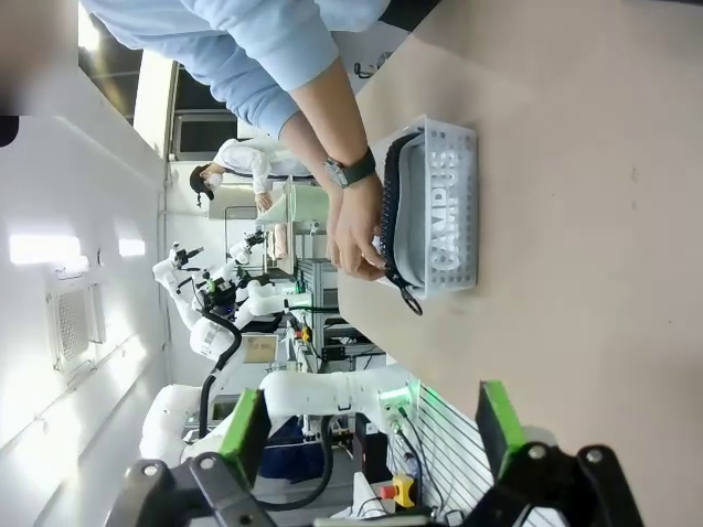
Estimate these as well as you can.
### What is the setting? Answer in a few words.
a bright robotics lab or workshop

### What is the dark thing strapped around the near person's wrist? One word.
watch

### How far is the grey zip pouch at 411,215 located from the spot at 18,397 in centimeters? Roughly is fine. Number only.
243

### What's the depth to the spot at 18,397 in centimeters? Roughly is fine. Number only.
162

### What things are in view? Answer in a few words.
basket, pouch, table, people, robot arms

